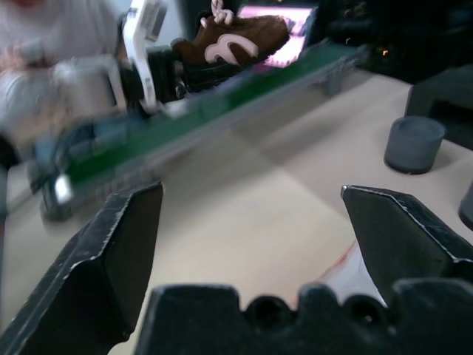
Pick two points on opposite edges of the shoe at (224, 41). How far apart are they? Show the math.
Physical span: about 12.2 cm
Opposite edges: (179, 41), (287, 41)
Apparent span = 287 - 179 = 108 px
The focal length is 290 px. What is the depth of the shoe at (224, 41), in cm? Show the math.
Depth = focal length * physical span / apparent span = 290 * 12.2 / 108 = 32.8 cm
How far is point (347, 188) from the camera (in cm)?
10.4
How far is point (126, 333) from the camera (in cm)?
6.9
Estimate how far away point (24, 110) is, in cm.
27.6
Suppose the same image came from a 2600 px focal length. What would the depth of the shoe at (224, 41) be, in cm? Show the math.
Depth = focal length * physical span / apparent span = 2600 * 12.2 / 108 = 293.7 cm
